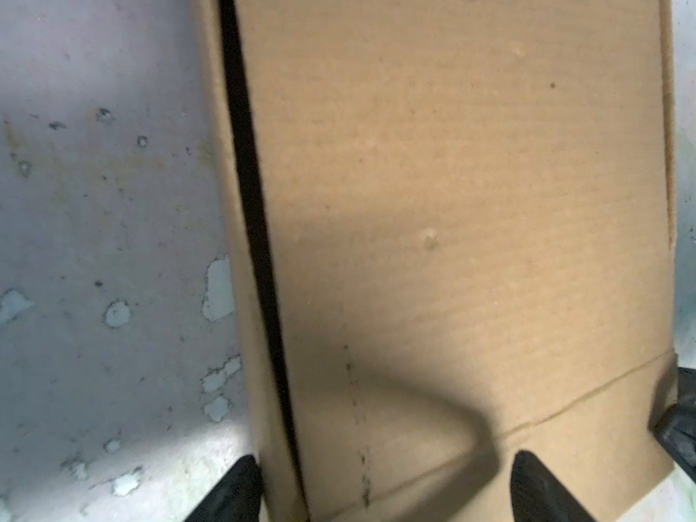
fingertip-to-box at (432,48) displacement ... right by 1cm; up by 9cm; forward by 4cm
